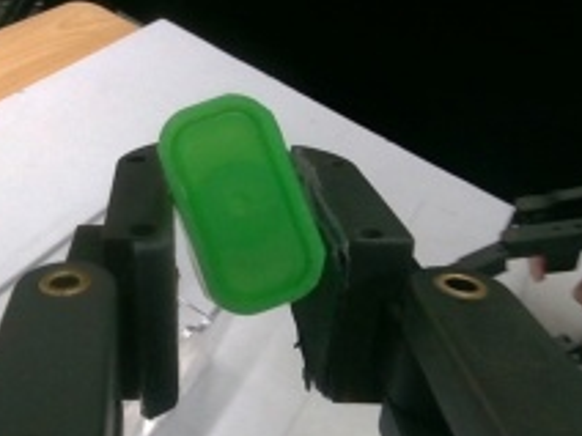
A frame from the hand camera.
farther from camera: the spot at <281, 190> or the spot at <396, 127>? spot at <396, 127>
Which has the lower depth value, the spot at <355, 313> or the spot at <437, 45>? spot at <355, 313>
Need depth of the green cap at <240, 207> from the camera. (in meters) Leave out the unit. 0.088
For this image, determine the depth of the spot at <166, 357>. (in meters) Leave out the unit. 0.086
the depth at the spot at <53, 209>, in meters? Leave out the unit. 0.359
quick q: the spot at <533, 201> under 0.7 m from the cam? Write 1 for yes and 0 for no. 1
